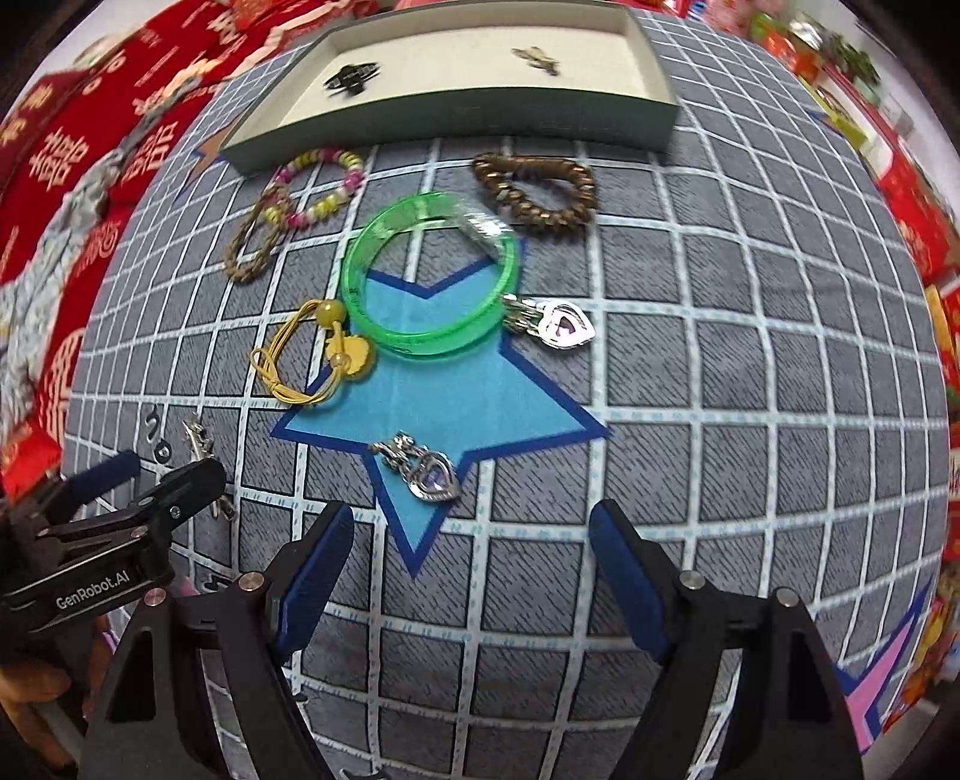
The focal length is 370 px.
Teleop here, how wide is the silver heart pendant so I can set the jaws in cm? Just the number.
1.6
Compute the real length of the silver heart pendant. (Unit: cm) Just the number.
3.2
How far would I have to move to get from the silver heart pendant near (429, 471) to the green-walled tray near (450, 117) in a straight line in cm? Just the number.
17.7
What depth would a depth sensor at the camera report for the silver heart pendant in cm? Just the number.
13.0
